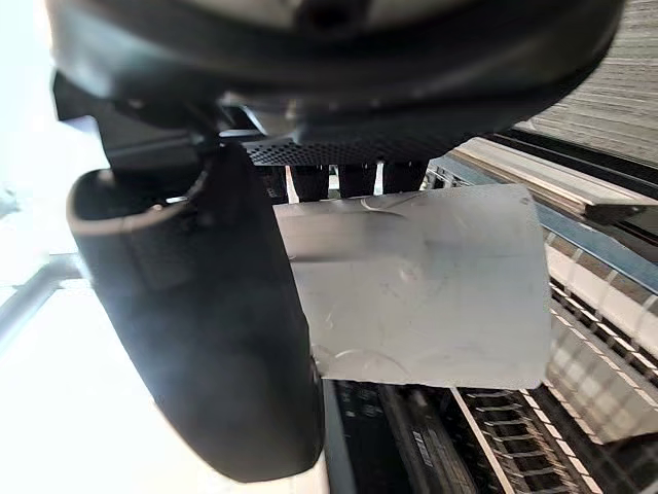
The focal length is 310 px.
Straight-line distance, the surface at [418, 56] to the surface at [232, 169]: 32 mm.
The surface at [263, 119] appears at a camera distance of 55 mm.
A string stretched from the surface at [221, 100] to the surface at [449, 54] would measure 34 mm.
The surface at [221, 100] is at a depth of 48 mm.
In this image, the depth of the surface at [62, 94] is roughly 45 mm.
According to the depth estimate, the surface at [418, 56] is 43 mm from the camera.
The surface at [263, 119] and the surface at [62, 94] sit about 29 mm from each other.
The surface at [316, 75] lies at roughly 45 mm from the camera.
